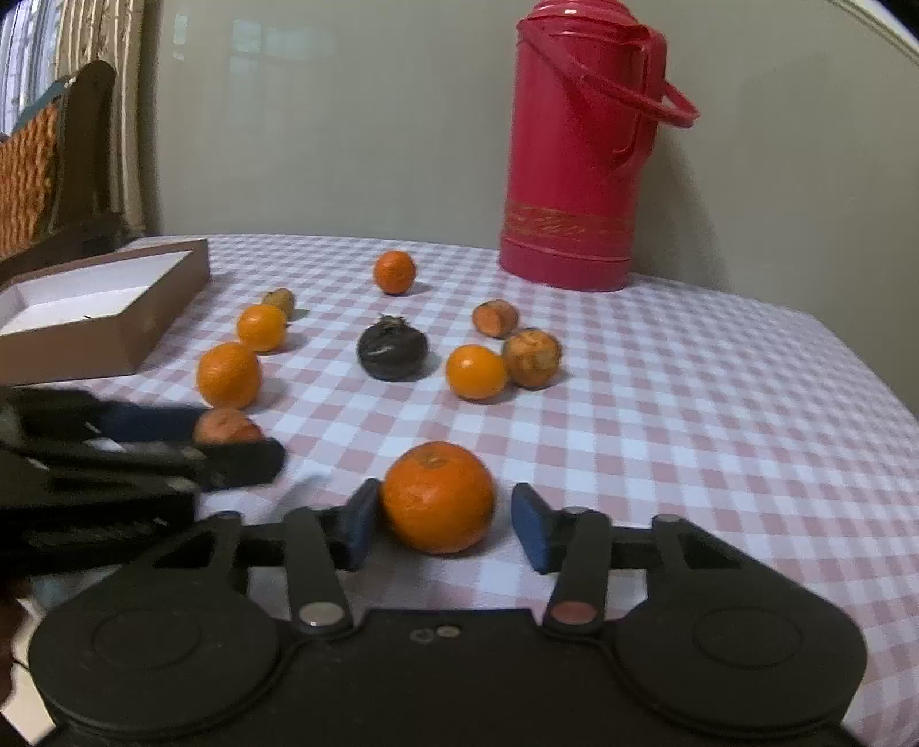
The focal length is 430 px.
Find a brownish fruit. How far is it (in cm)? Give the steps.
Pixel: (531, 354)
Edges: (531, 328), (531, 388)
Size in pixels = 388 - 328 = 60 px
Actual size ≈ 3.5 cm
Distance from the camera = focal length * actual size / size in pixels = 430 * 3.5 / 60 = 25.1 cm
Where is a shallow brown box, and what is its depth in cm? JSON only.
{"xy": [91, 294], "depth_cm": 35.9}
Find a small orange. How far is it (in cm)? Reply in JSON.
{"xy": [259, 328], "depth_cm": 25.7}
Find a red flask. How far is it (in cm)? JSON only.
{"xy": [617, 61], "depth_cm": 28.8}
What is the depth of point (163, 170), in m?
0.59
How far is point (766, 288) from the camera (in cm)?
47.8
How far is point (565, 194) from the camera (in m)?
0.37
